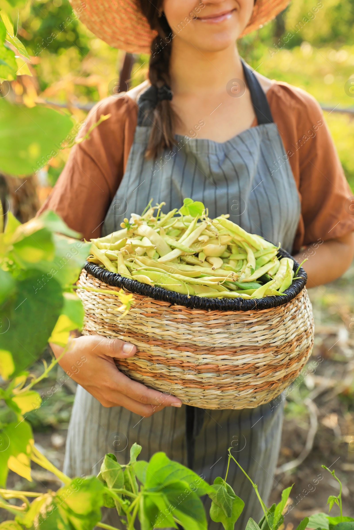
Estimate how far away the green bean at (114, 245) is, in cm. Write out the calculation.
Edges: (94, 243), (126, 240)
True size: about 4.4 cm
Apparent size = sqrt((126 - 94)^2 + (243 - 240)^2) = 32 px
Focal length: about 420 px
Depth = focal length * true size / apparent size = 420 * 4.4 / 32 = 57.8 cm
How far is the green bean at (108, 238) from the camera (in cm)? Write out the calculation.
Edges: (90, 241), (126, 229)
True size: about 5.4 cm
Apparent size = sqrt((126 - 90)^2 + (241 - 229)^2) = 38 px
Depth = focal length * true size / apparent size = 420 * 5.4 / 38 = 59.7 cm
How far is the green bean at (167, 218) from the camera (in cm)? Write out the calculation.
Edges: (157, 226), (177, 209)
True size: about 3.9 cm
Apparent size = sqrt((177 - 157)^2 + (226 - 209)^2) = 26 px
Depth = focal length * true size / apparent size = 420 * 3.9 / 26 = 63.0 cm
